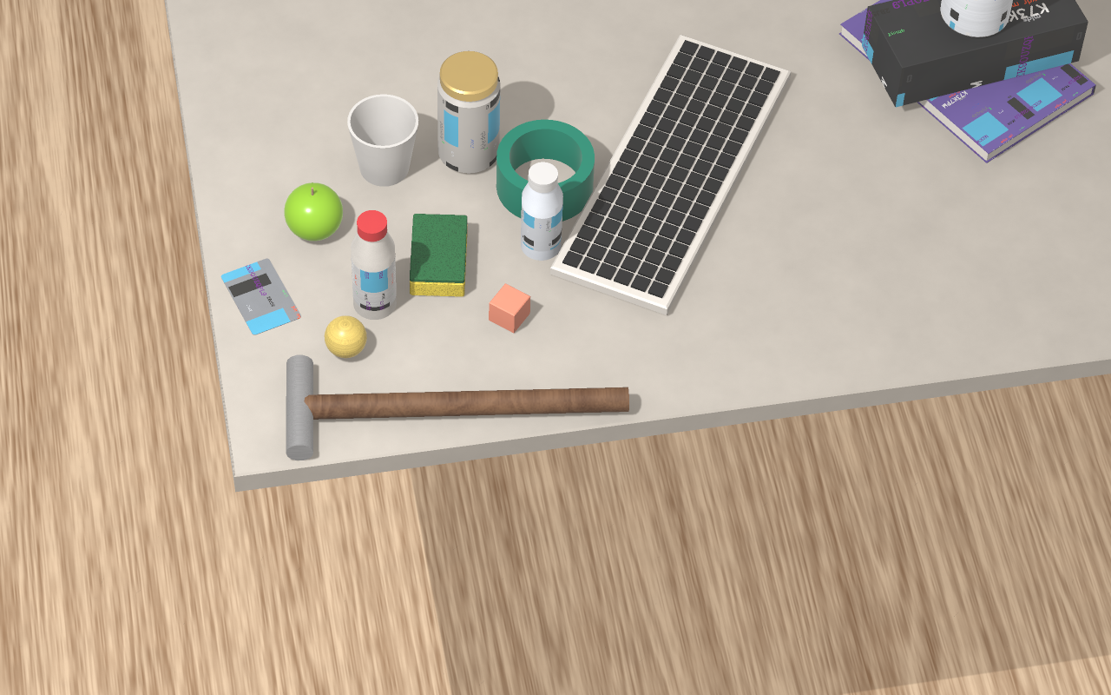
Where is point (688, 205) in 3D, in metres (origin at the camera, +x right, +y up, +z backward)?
(0.139, 0.148, -3.217)

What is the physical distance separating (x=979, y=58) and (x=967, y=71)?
0.067 feet

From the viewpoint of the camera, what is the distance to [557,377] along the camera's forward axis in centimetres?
310.0

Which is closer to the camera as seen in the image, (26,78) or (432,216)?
(432,216)

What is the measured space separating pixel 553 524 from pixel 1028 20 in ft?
3.485

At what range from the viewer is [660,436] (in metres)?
4.117

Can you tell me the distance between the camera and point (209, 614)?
3932 millimetres

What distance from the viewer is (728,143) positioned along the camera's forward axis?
3.269 m

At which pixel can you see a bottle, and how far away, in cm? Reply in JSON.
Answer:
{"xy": [373, 267], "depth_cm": 306.9}

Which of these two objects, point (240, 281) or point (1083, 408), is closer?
point (240, 281)

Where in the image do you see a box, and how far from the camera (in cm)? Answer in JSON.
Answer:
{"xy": [961, 61], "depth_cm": 328.1}

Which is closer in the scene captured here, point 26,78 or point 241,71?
point 241,71

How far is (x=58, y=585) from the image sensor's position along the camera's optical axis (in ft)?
12.970

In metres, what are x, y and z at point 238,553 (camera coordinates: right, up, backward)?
(-0.411, -0.267, -3.989)

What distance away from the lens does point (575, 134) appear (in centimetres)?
323.1

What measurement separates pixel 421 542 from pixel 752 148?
37.12 inches

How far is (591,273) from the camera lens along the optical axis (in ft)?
10.376

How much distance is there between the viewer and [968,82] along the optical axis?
3316mm

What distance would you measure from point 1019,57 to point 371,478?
1.163 m
